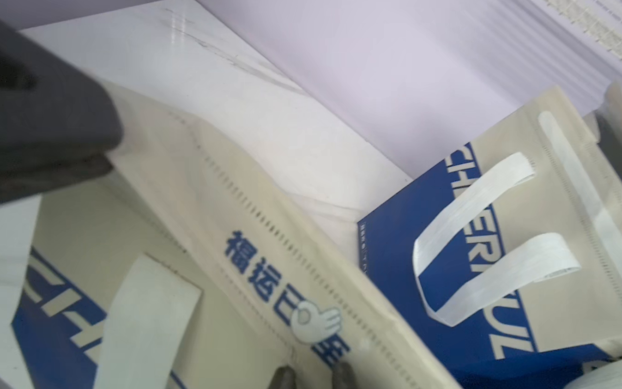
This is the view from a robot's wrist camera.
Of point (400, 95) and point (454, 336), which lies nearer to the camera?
point (454, 336)
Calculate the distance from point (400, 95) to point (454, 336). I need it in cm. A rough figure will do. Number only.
40
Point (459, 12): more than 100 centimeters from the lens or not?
No.
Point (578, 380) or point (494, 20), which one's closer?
point (578, 380)
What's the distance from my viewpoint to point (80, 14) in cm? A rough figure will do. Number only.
50
